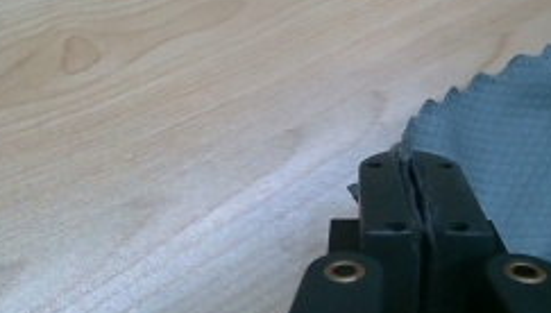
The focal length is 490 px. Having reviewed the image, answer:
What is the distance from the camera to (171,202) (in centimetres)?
14.5

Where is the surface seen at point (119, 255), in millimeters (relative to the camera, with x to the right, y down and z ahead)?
(-40, 26, 137)

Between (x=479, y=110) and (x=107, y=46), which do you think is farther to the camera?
(x=107, y=46)

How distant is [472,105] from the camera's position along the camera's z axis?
0.129 meters

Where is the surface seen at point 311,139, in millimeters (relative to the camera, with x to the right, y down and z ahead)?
(12, -5, 158)

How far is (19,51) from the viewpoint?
168 mm

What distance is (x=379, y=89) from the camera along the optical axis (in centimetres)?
16.9

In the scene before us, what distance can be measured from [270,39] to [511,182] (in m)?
0.095

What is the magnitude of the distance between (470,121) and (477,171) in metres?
0.014

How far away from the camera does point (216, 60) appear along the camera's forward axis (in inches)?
6.74

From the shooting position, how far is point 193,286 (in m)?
0.133

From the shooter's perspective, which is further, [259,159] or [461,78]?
[461,78]

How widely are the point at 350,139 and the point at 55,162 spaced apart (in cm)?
8.6

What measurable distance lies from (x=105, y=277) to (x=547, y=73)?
0.437ft

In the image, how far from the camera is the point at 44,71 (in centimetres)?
16.5

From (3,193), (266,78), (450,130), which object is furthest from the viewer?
(266,78)

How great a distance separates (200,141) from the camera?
15.5cm

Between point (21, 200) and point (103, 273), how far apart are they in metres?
0.031

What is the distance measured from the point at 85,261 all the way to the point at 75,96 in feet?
0.174

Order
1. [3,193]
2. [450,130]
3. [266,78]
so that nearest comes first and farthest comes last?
[450,130] < [3,193] < [266,78]

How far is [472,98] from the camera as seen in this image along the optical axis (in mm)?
129

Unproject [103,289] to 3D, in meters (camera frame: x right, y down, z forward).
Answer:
(-0.043, 0.034, 0.132)
